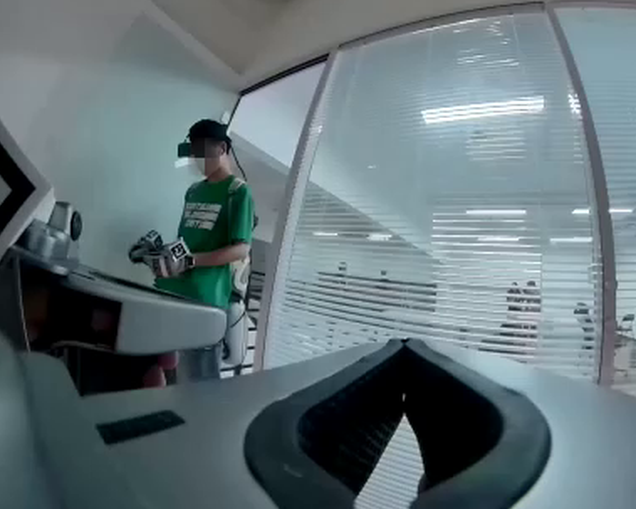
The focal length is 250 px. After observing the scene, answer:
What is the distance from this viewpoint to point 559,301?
390 mm

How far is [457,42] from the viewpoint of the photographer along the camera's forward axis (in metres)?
0.571

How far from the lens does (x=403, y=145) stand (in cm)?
67.4

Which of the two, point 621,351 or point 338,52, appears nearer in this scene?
point 621,351

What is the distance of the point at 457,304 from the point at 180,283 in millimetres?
1188

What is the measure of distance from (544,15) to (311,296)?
122.2 cm

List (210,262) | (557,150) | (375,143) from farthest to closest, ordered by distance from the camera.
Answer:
(210,262) → (375,143) → (557,150)

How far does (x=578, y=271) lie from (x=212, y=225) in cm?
138.8

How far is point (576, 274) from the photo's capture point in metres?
0.365

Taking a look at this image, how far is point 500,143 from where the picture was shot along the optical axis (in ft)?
1.588

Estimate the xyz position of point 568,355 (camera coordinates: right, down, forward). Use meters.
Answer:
(0.511, 0.253, 0.369)

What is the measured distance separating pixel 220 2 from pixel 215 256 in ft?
5.139

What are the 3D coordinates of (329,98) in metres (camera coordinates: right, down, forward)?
(0.016, -0.613, 0.907)

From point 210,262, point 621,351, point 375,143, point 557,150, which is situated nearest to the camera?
point 621,351

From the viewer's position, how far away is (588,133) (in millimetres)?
327

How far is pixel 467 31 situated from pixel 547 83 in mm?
366

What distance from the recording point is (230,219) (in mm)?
1215

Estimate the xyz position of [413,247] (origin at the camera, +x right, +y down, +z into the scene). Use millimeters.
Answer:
(246, -13, 632)

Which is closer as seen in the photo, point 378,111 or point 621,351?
point 621,351

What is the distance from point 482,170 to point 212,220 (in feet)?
3.848

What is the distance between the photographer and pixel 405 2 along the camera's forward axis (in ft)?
2.306

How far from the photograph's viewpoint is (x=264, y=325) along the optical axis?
97.7cm
